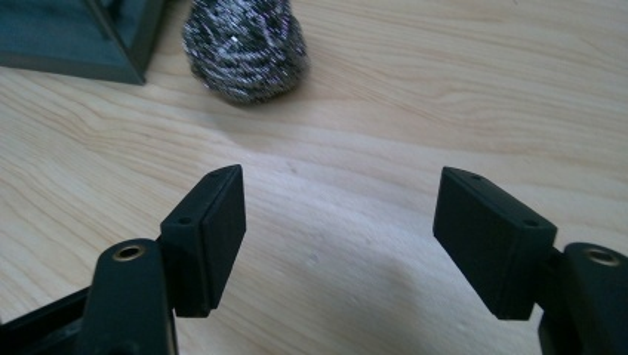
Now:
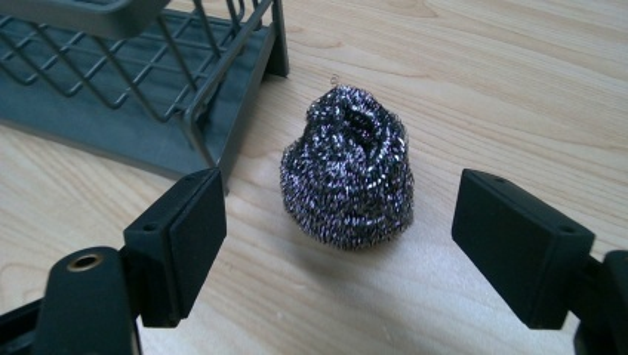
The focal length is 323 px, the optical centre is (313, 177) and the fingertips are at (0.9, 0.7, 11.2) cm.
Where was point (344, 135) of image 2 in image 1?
out of view
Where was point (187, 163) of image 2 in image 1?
[102, 54]
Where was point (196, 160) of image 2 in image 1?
[111, 48]
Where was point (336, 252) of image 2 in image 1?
[247, 114]
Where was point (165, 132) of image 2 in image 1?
[76, 28]
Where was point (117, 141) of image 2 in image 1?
[28, 43]
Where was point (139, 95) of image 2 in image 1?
out of view
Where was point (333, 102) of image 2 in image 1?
out of view
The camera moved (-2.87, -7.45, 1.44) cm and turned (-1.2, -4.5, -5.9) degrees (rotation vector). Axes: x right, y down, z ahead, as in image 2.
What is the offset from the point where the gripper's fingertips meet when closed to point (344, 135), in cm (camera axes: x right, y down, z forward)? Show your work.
In image 1: out of view, so can't triangulate
Depth by eye: about 13.3 cm
Right of the camera = (x - centre x) * depth / focal length = (344 - 313) * 13.3 / 323 = 1.3 cm
Down from the camera = (y - centre y) * depth / focal length = (135 - 177) * 13.3 / 323 = -1.7 cm
Offset = (right, down, depth) - fingertips = (1.3, -1.7, 13.3) - (0.9, 0.7, 11.2) = (0.4, -2.4, 2.1) cm
Between the fingers? no
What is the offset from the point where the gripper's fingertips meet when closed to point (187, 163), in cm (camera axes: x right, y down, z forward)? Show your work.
In image 1: (102, 54)
Lens distortion: small
With the camera's turn undone = (102, 54) rotated by (1.2, 4.5, 5.9) degrees = (148, 33)
Shift in y = 33 - 163 = -130 px
Pixels from centre = 33 - 177 = -144 px
Depth = (focal length * move down - pixels from centre * move ahead) / shift = (323 * (-7.45) - (-144) * 1.44) / (-130) = (-2406.35 - (-207.36)) / (-130) = -2198.99 / (-130) = 16.9 cm
Right of the camera = (x - centre x) * depth / focal length = (187 - 313) * 16.9 / 323 = -6.6 cm
Down from the camera = (y - centre y) * depth / focal length = (163 - 177) * 16.9 / 323 = -0.7 cm
Offset = (right, down, depth) - fingertips = (-6.6, -0.7, 16.9) - (0.9, 0.7, 11.2) = (-7.5, -1.4, 5.7) cm
Between the fingers? no
